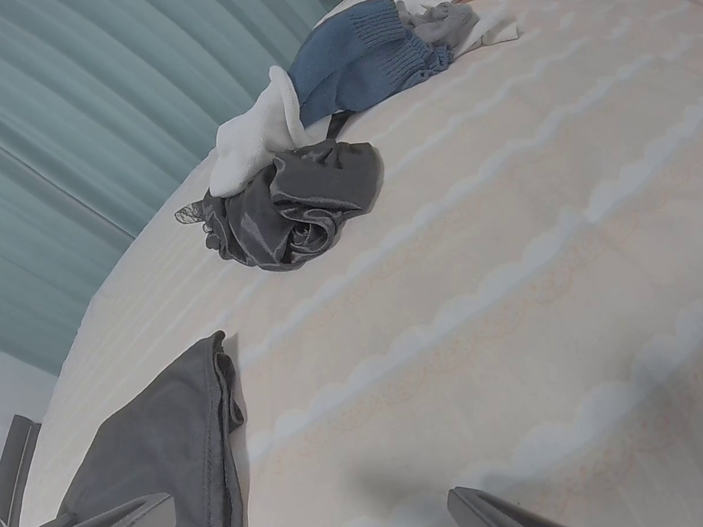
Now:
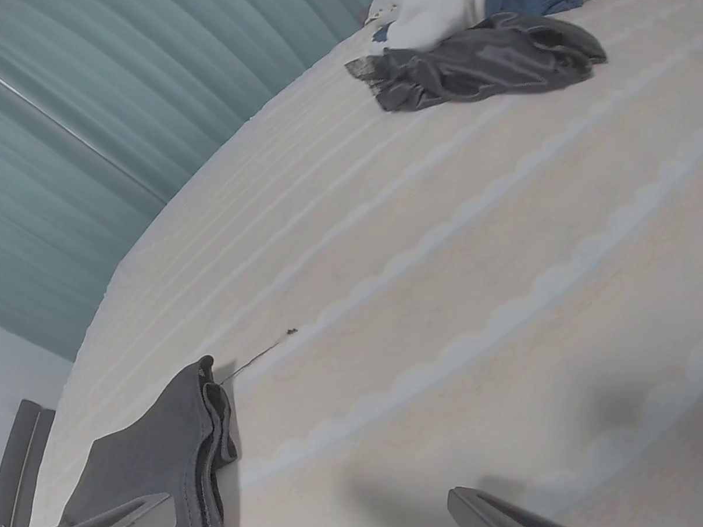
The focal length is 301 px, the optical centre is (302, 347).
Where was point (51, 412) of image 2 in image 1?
[38, 425]
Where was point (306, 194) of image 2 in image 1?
[157, 329]
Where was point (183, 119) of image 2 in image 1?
[144, 159]
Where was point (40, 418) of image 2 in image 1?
[32, 432]
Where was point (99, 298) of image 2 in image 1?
[80, 321]
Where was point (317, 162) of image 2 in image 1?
[174, 291]
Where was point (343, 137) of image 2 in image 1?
[192, 268]
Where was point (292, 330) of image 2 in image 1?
hidden
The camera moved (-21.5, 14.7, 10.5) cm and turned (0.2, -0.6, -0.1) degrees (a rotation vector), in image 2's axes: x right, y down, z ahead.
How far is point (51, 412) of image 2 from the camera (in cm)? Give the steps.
Same point in image 1: (38, 425)
Lens distortion: too large to triangulate
Estimated depth ≈ 182.0 cm
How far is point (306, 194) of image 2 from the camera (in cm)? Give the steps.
Same point in image 1: (157, 329)
Lens distortion: too large to triangulate
Estimated depth ≈ 31.8 cm
